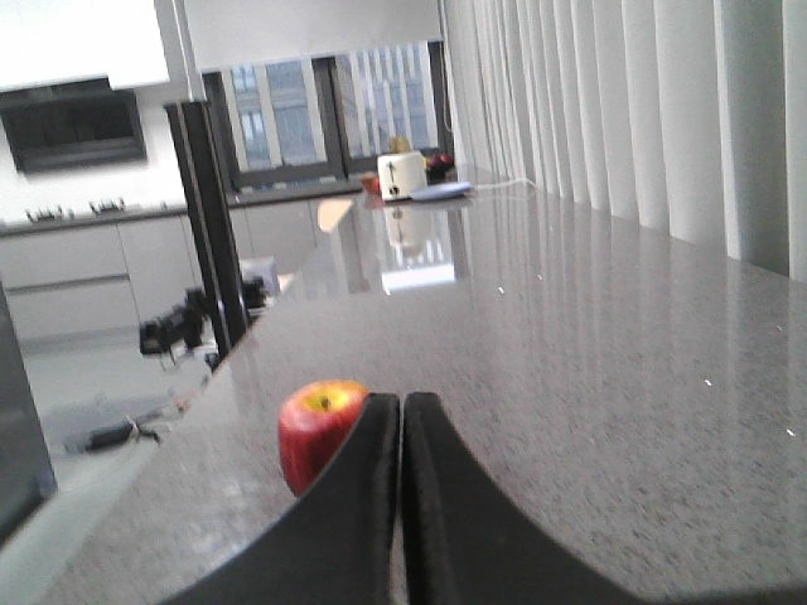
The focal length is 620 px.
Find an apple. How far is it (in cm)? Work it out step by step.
Pixel: (318, 432)
Edges: (281, 467), (343, 381)
Size in pixels = √((343 − 281)² + (467 − 381)²) = 106 px
Real size ≈ 6.3 cm
Depth = focal length × real size ÷ size in pixels = 620 × 6.3 ÷ 106 = 36.8 cm
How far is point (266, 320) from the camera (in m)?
0.866
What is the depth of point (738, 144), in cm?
77.9
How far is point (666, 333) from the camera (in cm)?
59.7
